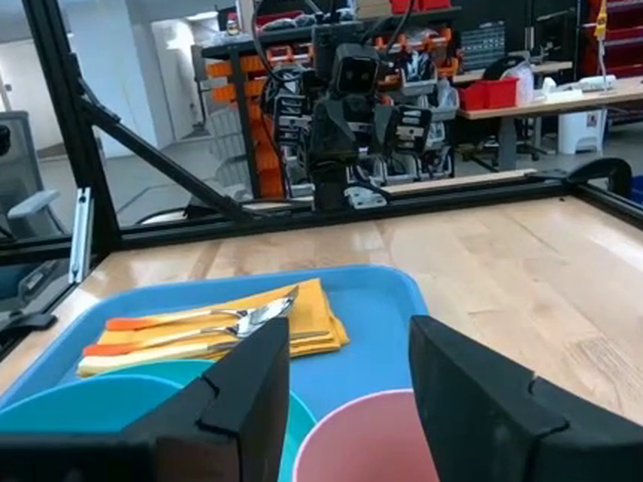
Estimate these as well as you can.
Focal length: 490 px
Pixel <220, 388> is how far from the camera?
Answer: 7 centimetres
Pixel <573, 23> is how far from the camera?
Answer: 358 centimetres
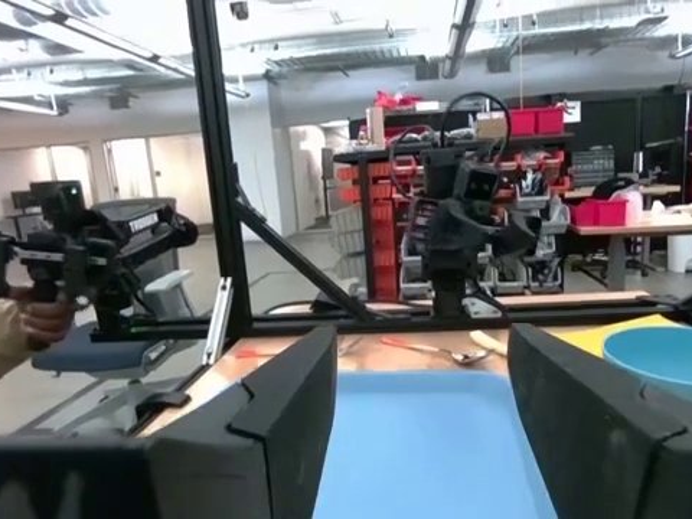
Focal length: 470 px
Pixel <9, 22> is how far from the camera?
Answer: 359 centimetres
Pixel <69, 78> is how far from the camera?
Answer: 488 centimetres
